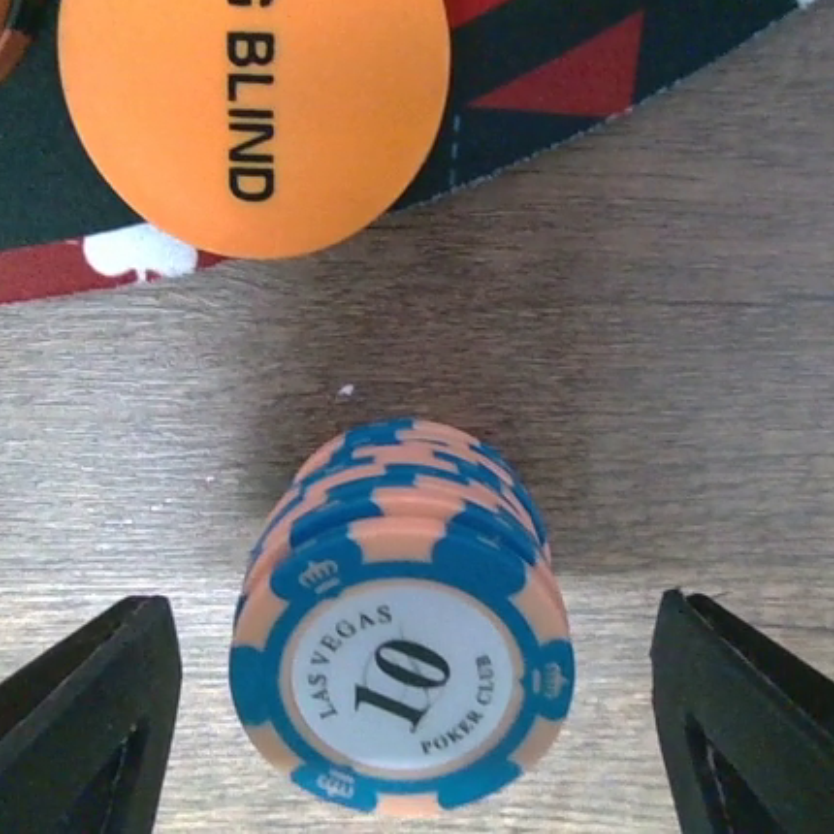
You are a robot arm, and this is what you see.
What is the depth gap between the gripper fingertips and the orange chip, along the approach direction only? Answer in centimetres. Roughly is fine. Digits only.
3

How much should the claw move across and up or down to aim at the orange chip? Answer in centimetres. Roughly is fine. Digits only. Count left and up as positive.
(2, 7)

